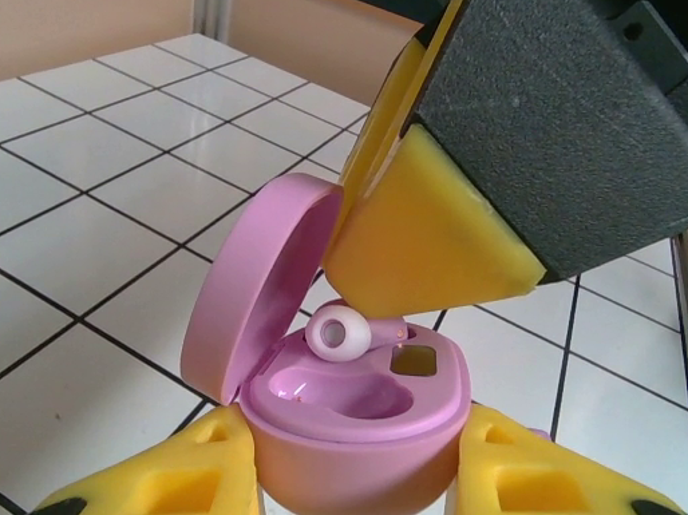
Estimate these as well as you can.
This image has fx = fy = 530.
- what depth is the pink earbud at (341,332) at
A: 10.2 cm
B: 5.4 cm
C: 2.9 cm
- A
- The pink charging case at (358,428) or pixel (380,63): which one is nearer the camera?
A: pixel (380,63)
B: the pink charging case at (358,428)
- B
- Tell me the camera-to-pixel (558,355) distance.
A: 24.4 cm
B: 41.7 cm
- B
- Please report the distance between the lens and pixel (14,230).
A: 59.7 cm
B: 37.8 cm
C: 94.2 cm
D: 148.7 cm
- B
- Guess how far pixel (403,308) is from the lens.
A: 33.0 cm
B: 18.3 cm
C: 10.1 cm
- C
